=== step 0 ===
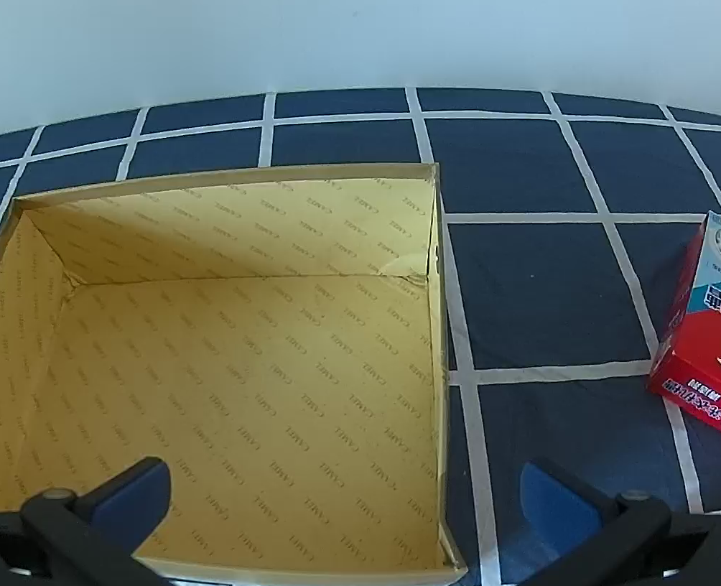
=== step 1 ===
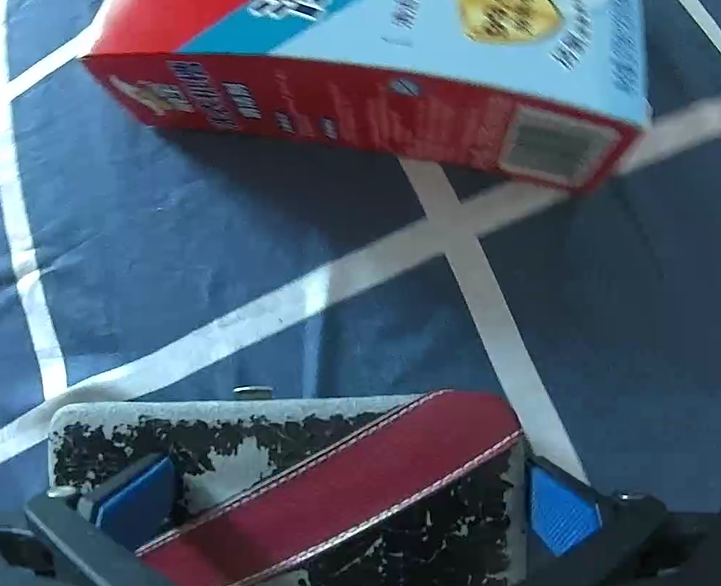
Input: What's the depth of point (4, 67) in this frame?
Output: 20.7cm
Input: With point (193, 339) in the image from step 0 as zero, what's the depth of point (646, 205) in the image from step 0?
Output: 6.4cm
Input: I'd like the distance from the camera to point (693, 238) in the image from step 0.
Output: 40.4cm
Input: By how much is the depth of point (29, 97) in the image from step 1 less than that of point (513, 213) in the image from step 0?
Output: 25.2cm
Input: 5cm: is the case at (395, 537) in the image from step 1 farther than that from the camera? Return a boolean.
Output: True
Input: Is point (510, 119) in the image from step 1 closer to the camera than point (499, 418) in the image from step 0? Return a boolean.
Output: True
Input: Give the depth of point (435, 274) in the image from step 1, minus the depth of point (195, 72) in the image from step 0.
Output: -38.6cm
